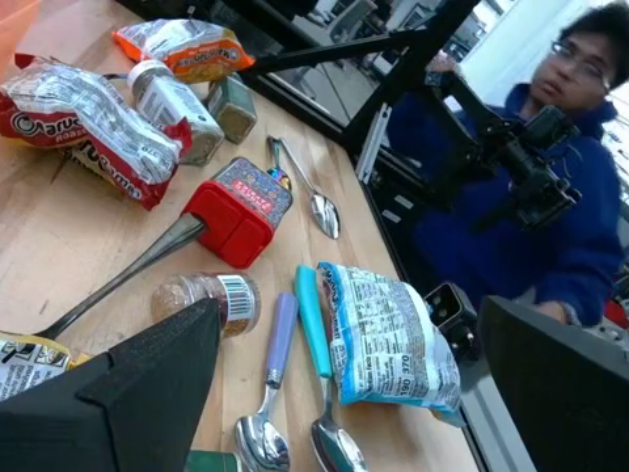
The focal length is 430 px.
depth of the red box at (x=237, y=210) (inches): 12.2
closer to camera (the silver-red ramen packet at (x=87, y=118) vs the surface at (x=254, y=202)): silver-red ramen packet at (x=87, y=118)
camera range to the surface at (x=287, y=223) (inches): 17.4
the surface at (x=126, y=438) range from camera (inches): 2.5
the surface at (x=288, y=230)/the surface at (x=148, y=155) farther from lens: surface at (x=288, y=230)
